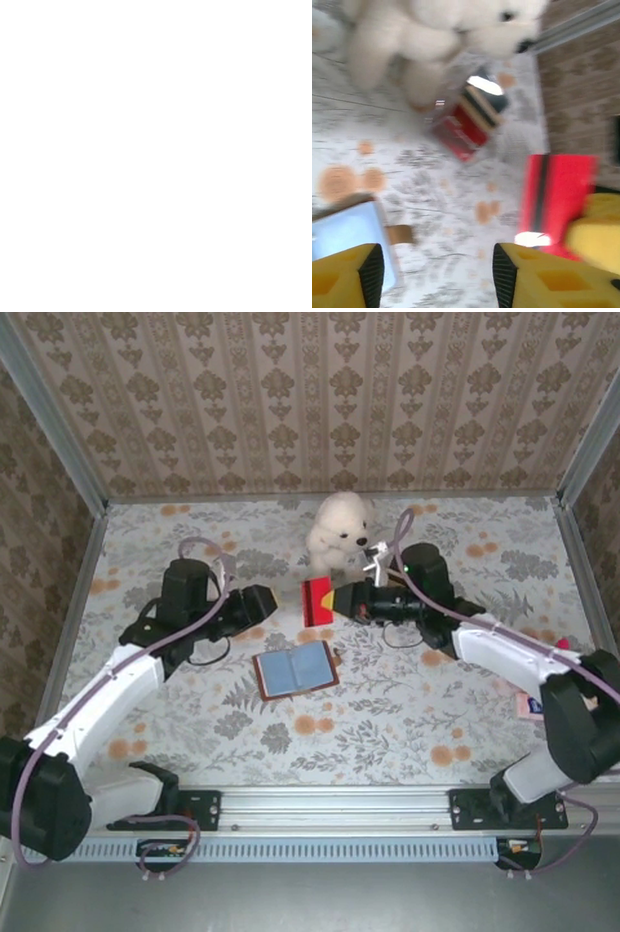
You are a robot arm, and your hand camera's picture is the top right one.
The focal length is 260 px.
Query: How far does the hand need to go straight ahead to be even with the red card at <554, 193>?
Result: 4.9 cm.
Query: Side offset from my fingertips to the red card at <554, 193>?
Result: 6.4 cm right.
